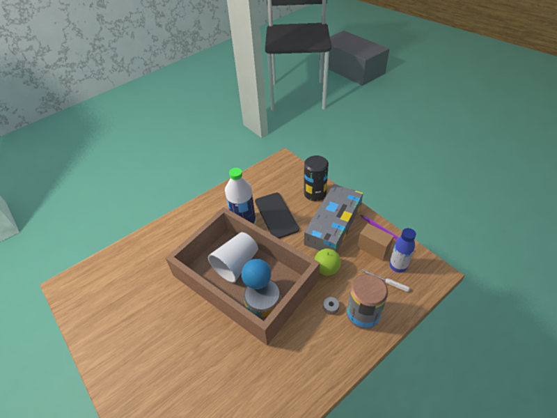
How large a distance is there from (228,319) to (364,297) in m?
0.311

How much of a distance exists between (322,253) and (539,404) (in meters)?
1.181

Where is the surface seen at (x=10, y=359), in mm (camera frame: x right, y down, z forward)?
(-1141, 640, 1607)

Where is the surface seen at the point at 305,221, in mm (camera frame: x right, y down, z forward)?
(74, 34, 1039)

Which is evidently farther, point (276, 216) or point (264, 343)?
point (276, 216)

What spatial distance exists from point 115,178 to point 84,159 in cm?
34.0

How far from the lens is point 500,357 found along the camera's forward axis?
1523 mm

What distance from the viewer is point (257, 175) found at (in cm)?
117.4

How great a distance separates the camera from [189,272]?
852 mm

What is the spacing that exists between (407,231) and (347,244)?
7.16 inches

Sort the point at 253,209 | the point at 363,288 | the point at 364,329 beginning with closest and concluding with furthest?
the point at 363,288, the point at 364,329, the point at 253,209

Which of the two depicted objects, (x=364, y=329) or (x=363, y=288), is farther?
(x=364, y=329)

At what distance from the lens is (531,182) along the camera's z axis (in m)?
2.183

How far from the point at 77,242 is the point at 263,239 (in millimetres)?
1519

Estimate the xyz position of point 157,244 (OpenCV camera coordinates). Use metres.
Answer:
(-0.322, 0.096, 1.005)

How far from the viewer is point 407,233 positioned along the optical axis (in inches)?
32.96

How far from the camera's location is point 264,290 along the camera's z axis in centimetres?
85.5

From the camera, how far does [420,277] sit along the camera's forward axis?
2.963ft

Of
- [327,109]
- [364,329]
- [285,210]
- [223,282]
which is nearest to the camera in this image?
[364,329]

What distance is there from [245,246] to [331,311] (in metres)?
0.245

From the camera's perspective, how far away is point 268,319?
0.767m

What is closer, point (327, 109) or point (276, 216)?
point (276, 216)

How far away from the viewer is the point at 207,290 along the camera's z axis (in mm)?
829
